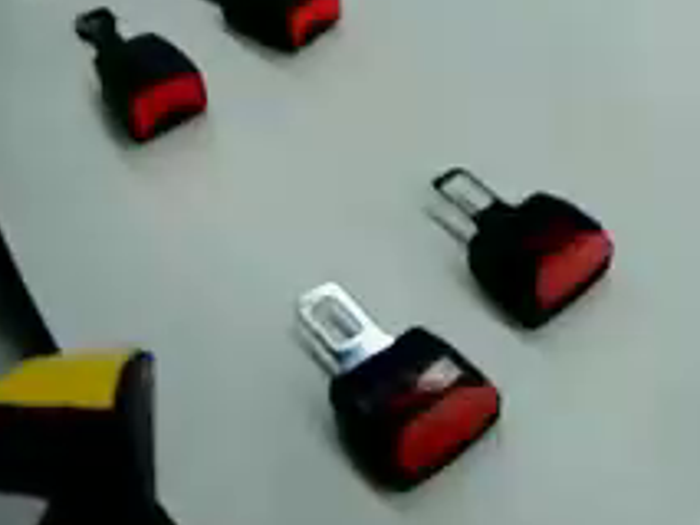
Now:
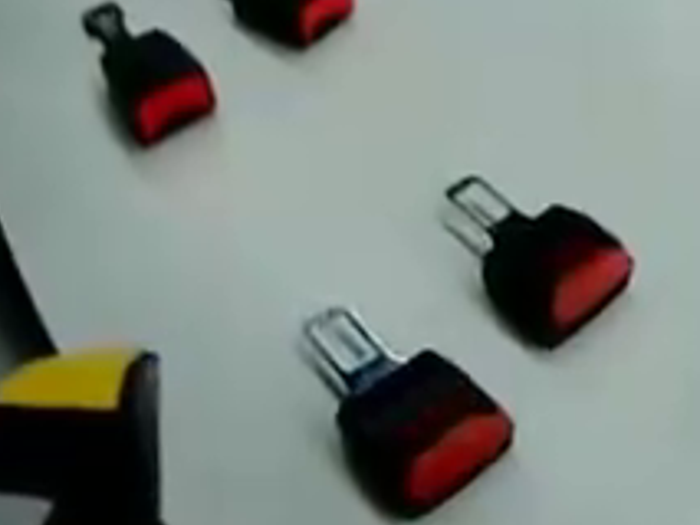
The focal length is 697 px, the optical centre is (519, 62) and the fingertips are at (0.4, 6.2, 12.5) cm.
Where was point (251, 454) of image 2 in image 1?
[246, 435]
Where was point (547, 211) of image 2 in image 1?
[529, 199]
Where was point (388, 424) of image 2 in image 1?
[379, 398]
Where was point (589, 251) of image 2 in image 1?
[571, 235]
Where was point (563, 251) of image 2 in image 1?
[545, 235]
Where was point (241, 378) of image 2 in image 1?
[234, 364]
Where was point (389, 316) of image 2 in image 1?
[378, 297]
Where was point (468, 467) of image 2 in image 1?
[456, 440]
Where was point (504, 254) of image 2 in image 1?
[488, 239]
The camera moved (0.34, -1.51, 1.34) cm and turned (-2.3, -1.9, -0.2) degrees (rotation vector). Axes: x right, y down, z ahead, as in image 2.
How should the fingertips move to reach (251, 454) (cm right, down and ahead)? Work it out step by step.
In image 1: (246, 435)
Lens distortion: too large to triangulate
Estimated depth ≈ 21.3 cm
Right of the camera ≈ -9.9 cm
Down from the camera ≈ 14.4 cm
Offset = (right, down, depth) - fingertips = (-9.9, 14.4, 21.3) - (0.4, 6.2, 12.5) = (-10.3, 8.2, 8.8) cm
Between the fingers? no
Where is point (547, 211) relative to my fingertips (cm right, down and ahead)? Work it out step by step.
In image 1: (529, 199)
Lens distortion: small
Corrected for the turn = (529, 199) rotated by (2.3, 1.9, 0.2) degrees = (552, 170)
Disparity in y = 170 - 211 = -41 px
Pixels from centre = 170 - 62 = 108 px
Depth = (focal length × move down - pixels from centre × move ahead) / disparity = (697 × (-1.51) - 108 × 1.34) / (-41) = (-1052.47 - 144.72) / (-41) = -1197.19 / (-41) = 29.2 cm
Right of the camera = (x - centre x) × depth / focal length = (547 - 519) × 29.2 / 697 = 1.2 cm
Down from the camera = (y - centre y) × depth / focal length = (211 - 62) × 29.2 / 697 = 6.2 cm
Offset = (right, down, depth) - fingertips = (1.2, 6.2, 29.2) - (0.4, 6.2, 12.5) = (0.8, 0.0, 16.7) cm
Between the fingers? no
